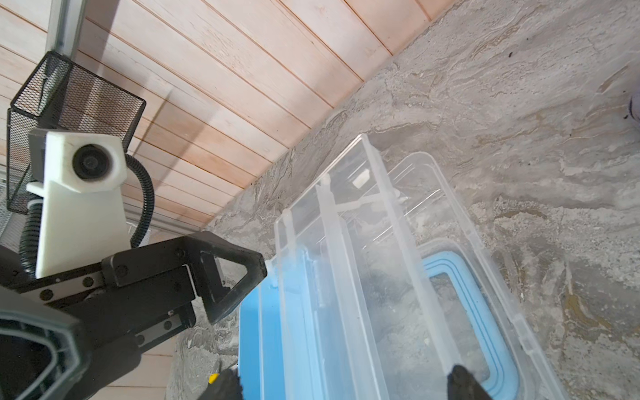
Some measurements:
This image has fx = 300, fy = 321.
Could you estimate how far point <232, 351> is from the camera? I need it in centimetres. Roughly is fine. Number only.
55

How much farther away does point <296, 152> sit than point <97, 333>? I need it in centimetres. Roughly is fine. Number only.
42

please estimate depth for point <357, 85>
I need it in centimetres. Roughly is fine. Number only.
55

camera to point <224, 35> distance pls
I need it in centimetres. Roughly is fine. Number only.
50

